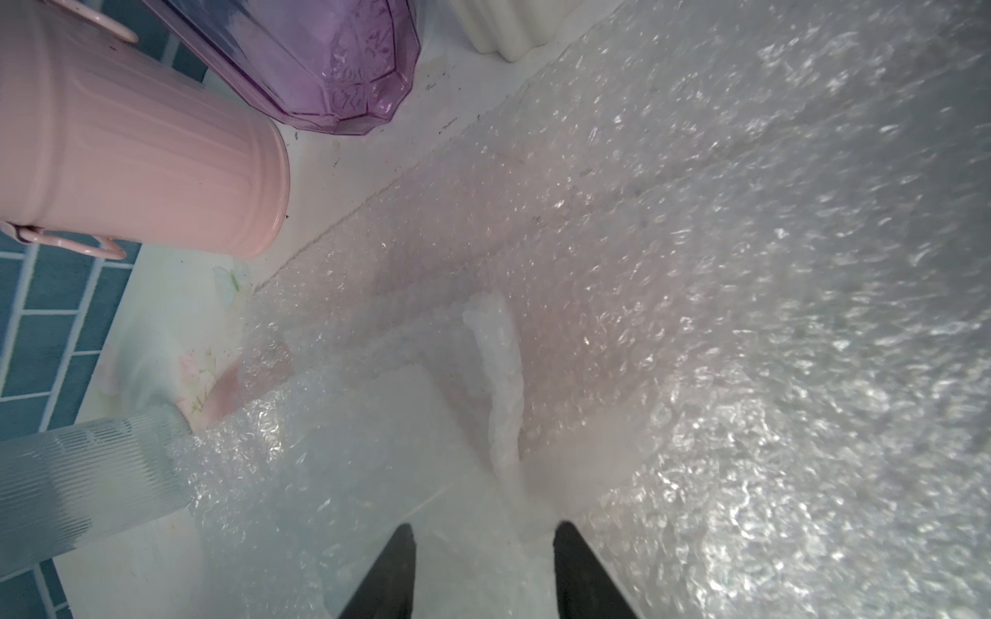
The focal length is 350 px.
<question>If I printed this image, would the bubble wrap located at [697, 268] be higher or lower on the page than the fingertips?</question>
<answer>Higher.</answer>
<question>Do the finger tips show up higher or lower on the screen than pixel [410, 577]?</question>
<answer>Higher.</answer>
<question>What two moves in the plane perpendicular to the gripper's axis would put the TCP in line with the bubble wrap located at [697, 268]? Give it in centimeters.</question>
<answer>Right: 7.6 cm and up: 4.9 cm.</answer>
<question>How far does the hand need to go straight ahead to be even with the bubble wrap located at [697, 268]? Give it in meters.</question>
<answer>0.058 m.</answer>
